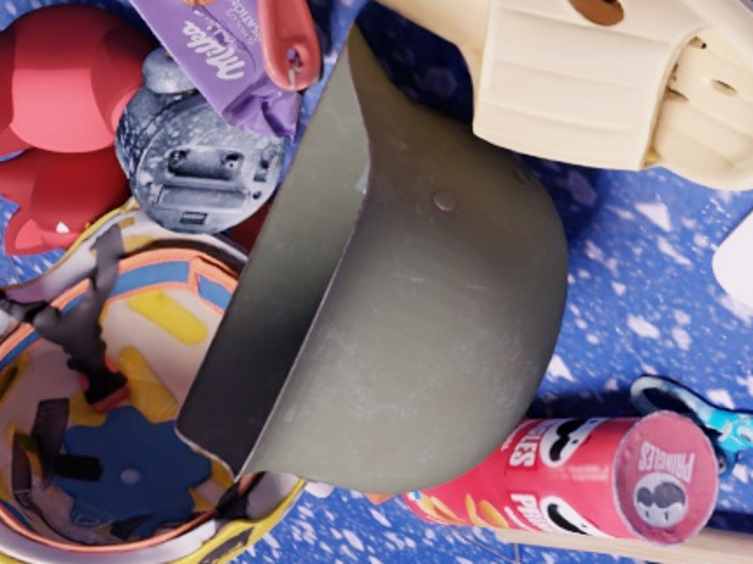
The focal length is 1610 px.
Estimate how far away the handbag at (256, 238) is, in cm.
99.1
